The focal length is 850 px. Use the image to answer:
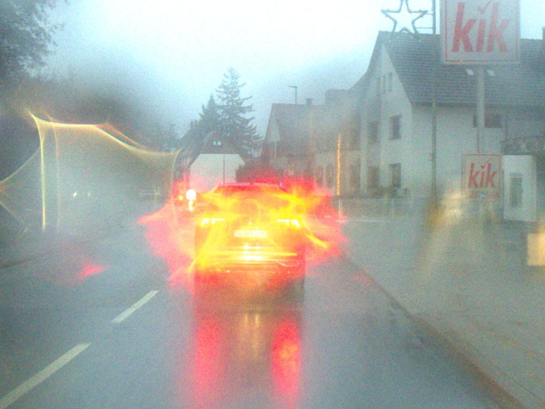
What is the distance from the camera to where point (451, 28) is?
21.6m

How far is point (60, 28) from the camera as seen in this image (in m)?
25.6

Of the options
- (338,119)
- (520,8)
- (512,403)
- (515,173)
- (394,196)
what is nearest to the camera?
(512,403)

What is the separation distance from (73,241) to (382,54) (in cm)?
3455

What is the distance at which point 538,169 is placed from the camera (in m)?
38.1

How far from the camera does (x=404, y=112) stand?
5041 centimetres

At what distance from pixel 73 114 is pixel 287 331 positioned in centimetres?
1275

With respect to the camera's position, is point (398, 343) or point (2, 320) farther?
point (2, 320)

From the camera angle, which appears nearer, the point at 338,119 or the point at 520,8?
the point at 520,8

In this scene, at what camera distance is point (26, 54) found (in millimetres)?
20204

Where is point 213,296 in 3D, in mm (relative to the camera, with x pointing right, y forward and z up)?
(-879, 12647, -1304)

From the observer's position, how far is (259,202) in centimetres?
1281

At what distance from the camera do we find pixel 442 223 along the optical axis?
21868 mm

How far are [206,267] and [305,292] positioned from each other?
153cm

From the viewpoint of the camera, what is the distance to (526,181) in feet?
127

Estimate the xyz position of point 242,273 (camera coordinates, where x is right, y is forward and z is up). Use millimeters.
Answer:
(-454, 12777, -988)

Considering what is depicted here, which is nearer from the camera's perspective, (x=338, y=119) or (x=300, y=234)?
(x=300, y=234)

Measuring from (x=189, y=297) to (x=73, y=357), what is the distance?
15.8 feet

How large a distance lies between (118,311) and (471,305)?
4512 millimetres

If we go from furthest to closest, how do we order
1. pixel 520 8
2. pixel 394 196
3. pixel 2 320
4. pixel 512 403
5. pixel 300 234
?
pixel 394 196 → pixel 520 8 → pixel 300 234 → pixel 2 320 → pixel 512 403

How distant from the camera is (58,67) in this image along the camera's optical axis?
2406 cm

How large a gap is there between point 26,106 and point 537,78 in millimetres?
38412

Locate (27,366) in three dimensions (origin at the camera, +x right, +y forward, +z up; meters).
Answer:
(-2.03, 7.04, -1.28)
